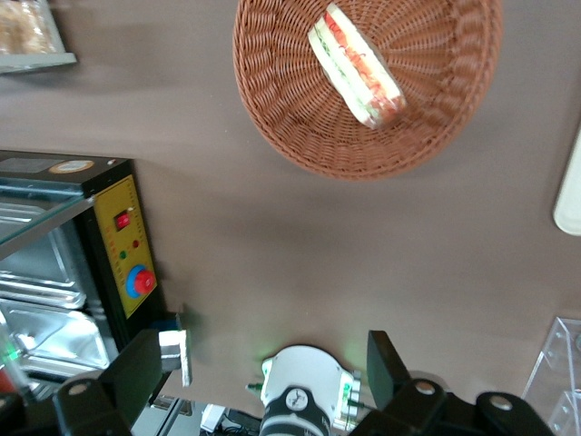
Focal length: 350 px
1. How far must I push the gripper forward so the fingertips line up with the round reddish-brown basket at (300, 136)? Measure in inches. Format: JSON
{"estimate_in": 13.3}
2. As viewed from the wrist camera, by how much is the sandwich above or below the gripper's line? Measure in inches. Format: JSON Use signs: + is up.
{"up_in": 7.0}
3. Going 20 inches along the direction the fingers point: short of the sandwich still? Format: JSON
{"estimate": false}
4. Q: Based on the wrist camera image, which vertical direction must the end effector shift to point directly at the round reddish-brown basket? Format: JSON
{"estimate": "up"}
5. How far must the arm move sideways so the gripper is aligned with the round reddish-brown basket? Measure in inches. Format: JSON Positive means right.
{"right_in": 0.9}
